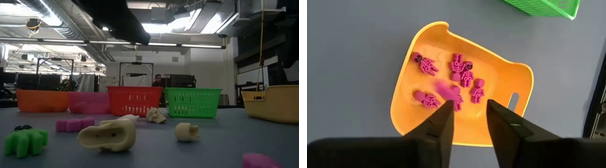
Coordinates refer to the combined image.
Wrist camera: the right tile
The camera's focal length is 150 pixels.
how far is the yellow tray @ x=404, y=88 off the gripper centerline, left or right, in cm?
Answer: left by 6.7 centimetres
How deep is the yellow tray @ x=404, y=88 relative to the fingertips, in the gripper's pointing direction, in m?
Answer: 0.063 metres
